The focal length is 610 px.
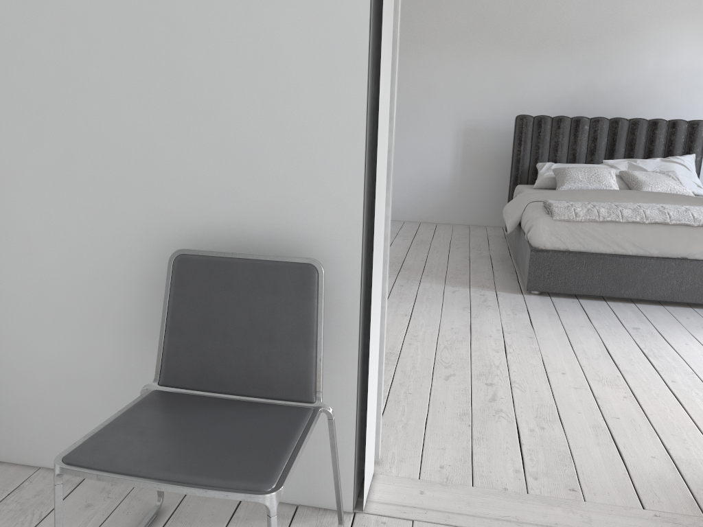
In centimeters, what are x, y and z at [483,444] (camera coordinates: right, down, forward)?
(48, 66, 221)

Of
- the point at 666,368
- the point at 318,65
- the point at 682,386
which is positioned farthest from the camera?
the point at 666,368

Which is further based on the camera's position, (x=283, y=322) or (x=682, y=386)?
(x=682, y=386)

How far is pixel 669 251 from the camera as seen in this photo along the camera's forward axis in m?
3.78

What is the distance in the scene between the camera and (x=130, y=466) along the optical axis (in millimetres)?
1213

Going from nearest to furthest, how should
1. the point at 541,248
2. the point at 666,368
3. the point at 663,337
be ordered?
the point at 666,368, the point at 663,337, the point at 541,248

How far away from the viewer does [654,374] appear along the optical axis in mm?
2858

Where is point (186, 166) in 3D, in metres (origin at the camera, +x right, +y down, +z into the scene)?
(-0.45, -0.26, 1.66)

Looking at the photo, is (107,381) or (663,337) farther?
(663,337)

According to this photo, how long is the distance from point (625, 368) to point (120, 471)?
2461 millimetres

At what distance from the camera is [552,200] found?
4563mm

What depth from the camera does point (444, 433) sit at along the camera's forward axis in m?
2.28

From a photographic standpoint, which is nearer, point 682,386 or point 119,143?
point 119,143

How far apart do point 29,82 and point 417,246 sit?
159 inches

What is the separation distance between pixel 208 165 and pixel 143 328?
1.75ft

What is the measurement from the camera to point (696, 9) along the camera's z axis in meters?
5.67

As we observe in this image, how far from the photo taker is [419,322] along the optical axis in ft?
11.3

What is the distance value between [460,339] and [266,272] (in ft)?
6.21

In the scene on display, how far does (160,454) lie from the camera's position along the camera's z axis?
1265 mm

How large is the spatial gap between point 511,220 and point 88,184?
3567 millimetres

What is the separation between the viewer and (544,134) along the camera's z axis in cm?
569

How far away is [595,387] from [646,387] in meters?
0.23

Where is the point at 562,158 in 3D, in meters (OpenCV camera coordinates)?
(1.98, -0.96, 5.72)
